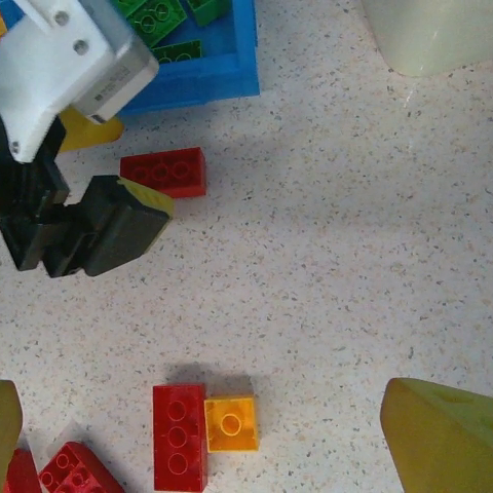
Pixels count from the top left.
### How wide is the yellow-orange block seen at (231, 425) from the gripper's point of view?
3.2 cm.

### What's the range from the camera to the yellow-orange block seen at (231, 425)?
25.5 cm.

